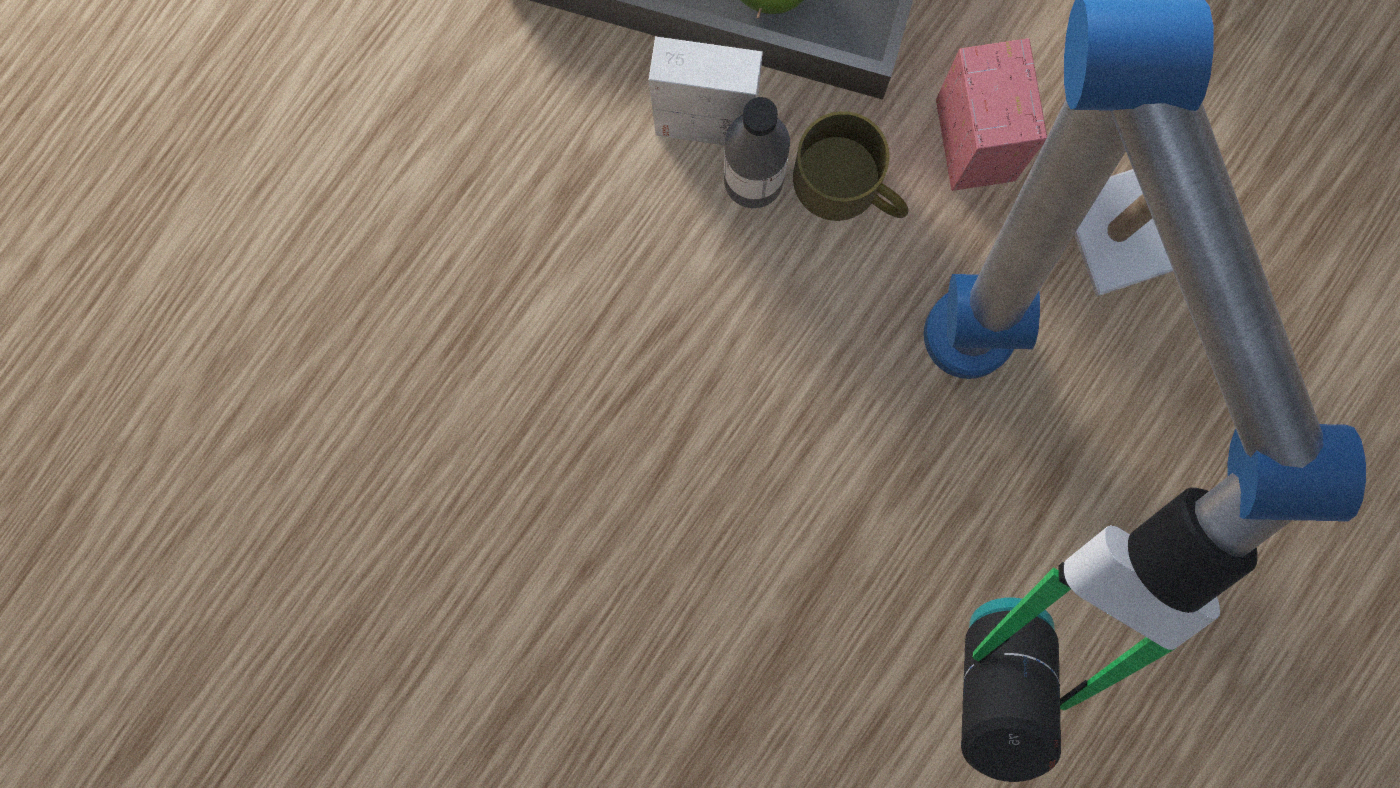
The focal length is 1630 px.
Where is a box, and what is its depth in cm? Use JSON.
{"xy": [700, 88], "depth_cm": 146.1}
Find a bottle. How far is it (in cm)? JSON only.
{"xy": [756, 155], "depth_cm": 146.9}
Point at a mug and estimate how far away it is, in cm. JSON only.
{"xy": [844, 168], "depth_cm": 163.3}
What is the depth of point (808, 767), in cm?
157.2
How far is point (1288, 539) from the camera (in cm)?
159.3
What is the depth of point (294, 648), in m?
1.59
